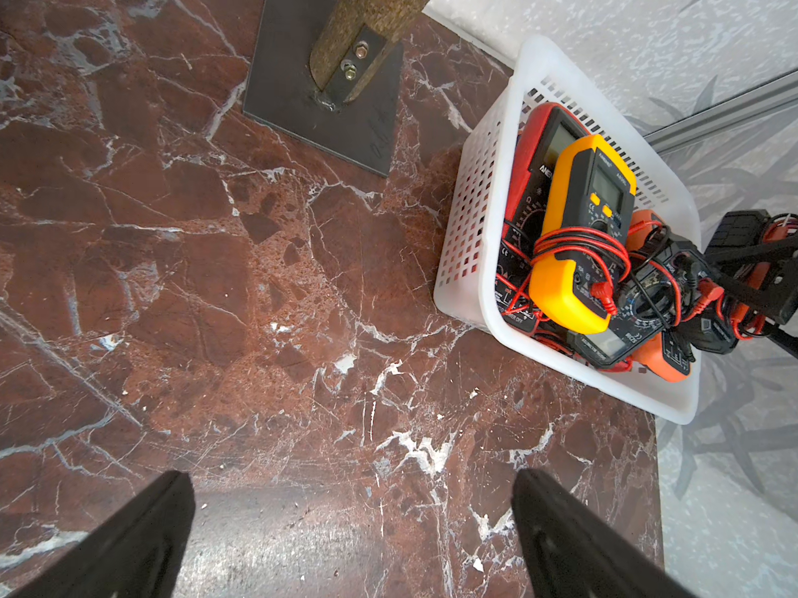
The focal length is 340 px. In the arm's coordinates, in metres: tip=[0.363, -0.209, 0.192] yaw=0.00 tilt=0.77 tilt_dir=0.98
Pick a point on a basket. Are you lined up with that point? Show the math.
Basket: pixel (472, 233)
Spot straight below the gripper: (238, 402)
Gap right in the picture ≈ 0.179 m
Gap up in the picture ≈ 0.129 m
Picture right, in the arm's axes = (cos(yaw), sin(yaw)) = (cos(0.00), sin(0.00)) = (1.000, 0.000)
Picture up, in the arm's axes = (-sin(yaw), cos(yaw)) = (0.000, 1.000)
Move = gap right * picture right + gap up * picture up = 0.179 * (1.000, 0.000) + 0.129 * (0.000, 1.000) = (0.179, 0.129) m
Goal = tip + move = (0.363, -0.209) + (0.179, 0.129) = (0.542, -0.080) m
Length of the move = sqrt(0.179^2 + 0.129^2) = 0.221 m
Lined up (within 0.02 m)? 0.221 >= 0.02, so no
